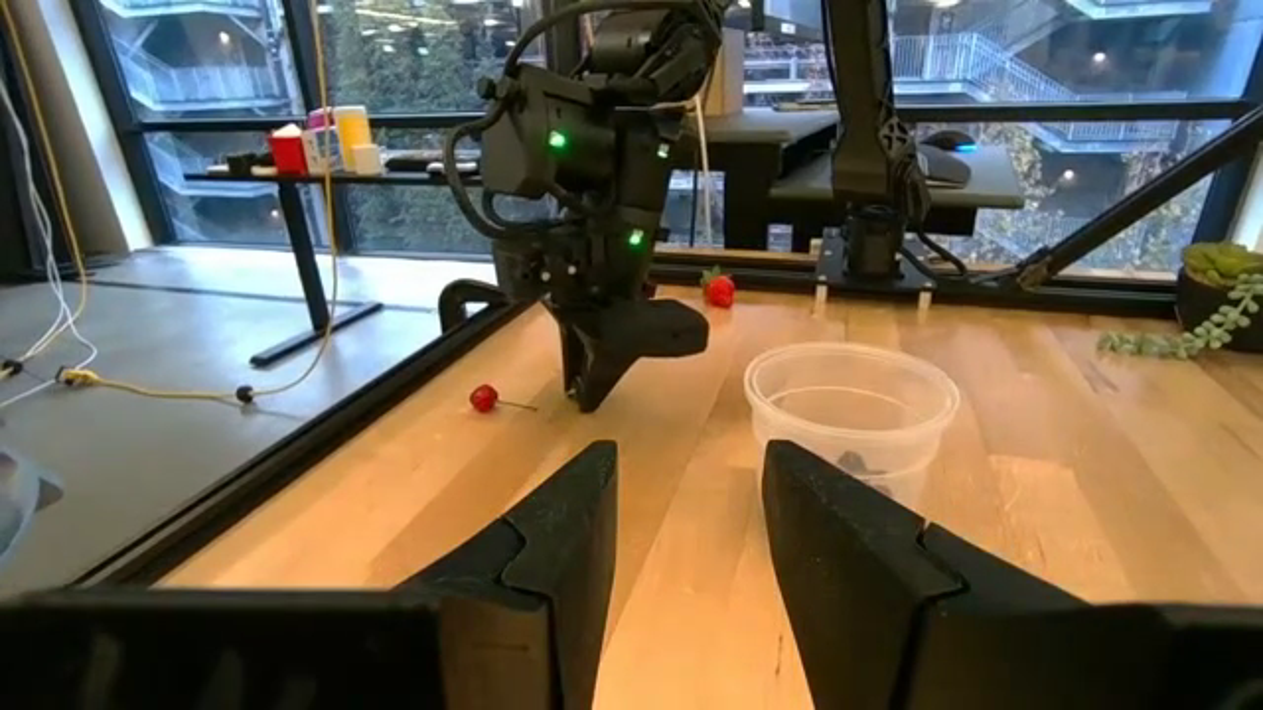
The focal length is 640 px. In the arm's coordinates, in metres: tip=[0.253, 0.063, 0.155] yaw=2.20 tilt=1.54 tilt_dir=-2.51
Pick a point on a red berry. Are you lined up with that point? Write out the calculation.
Red berry: pixel (484, 395)
Spot straight below the gripper: below the picture
Error right in the picture ≈ -0.128 m
Error up in the picture ≈ 0.347 m
Picture right, in the arm's axes = (cos(yaw), sin(yaw)) = (cos(2.20), sin(2.20)) = (-0.589, 0.808)
Picture up, in the arm's axes = (-sin(yaw), cos(yaw)) = (-0.808, -0.589)
Move = error right × picture right + error up × picture up = -0.128 × (-0.589, 0.808) + 0.347 × (-0.808, -0.589) = (-0.205, -0.308) m
Goal = tip + move = (0.253, 0.063) + (-0.205, -0.308) = (0.048, -0.245) m
Distance to move = √((-0.205)² + (-0.308)²) = 0.370 m
Lined up (within 0.02 m)? 0.370 ≥ 0.02, so no
